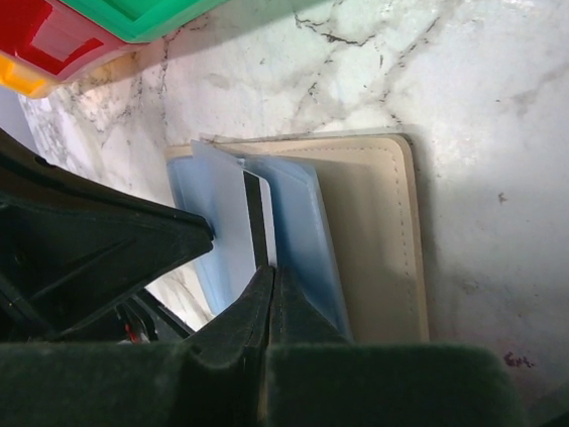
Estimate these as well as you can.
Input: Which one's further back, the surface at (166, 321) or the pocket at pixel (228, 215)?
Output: My answer is the surface at (166, 321).
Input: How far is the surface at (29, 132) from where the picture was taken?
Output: I'd estimate 64.3 centimetres.
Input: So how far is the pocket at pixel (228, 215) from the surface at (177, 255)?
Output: Close to 3.8 centimetres.
